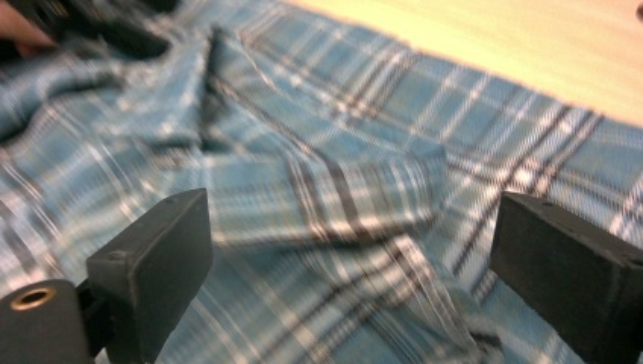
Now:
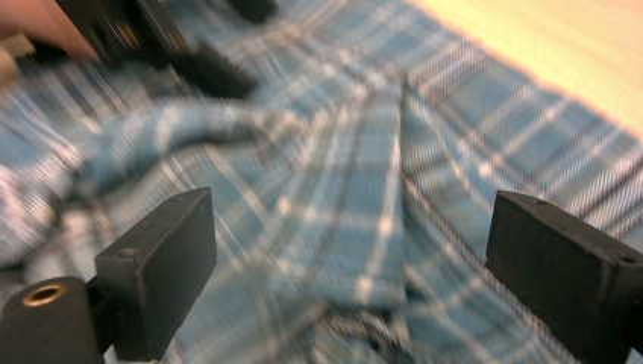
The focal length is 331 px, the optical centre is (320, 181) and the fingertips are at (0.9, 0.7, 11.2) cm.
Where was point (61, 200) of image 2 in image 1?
out of view
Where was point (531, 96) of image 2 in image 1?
[324, 25]
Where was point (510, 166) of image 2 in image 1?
[313, 74]
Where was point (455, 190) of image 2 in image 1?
[263, 90]
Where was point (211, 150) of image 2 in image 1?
[89, 94]
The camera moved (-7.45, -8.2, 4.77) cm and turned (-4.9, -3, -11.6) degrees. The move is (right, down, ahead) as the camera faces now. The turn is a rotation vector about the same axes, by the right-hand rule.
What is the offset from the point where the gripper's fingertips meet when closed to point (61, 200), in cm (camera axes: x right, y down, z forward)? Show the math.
Same point in image 1: out of view, so can't triangulate
Depth by eye ≈ 15.2 cm
Right of the camera ≈ -12.1 cm
Down from the camera ≈ 0.9 cm
Offset = (right, down, depth) - fingertips = (-12.1, 0.9, 15.2) - (0.9, 0.7, 11.2) = (-13.0, 0.2, 4.0) cm
Between the fingers? no
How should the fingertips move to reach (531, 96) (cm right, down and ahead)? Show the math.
Same point in image 1: (324, 25)
Lens distortion: small
Without the rotation = (324, 25) rotated by (4.9, 3, 11.6) degrees = (378, -6)
Disparity in x = 378 - 531 = -153 px
Pixels from centre = 378 - 320 = 58 px
Depth = (focal length · move right - pixels from centre · move ahead) / disparity = (331 · (-7.45) - 58 · 4.77) / (-153) = (-2465.95 - 276.66) / (-153) = -2742.61 / (-153) = 17.9 cm
Right of the camera = (x - centre x) · depth / focal length = (531 - 320) · 17.9 / 331 = 11.4 cm
Down from the camera = (y - centre y) · depth / focal length = (96 - 181) · 17.9 / 331 = -4.6 cm
Offset = (right, down, depth) - fingertips = (11.4, -4.6, 17.9) - (0.9, 0.7, 11.2) = (10.5, -5.3, 6.7) cm
Between the fingers? no
